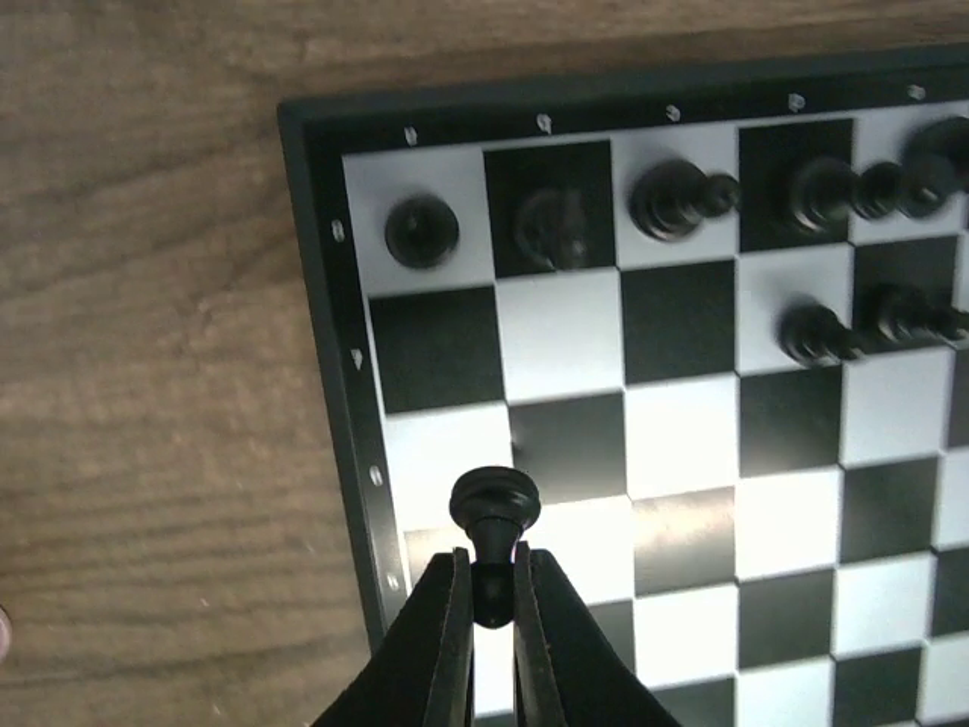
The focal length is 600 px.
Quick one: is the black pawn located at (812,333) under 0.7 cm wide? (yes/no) No
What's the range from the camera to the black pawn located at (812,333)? 15.1 cm
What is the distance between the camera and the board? 17.1 cm
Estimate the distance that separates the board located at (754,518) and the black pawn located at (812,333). 5.6 cm
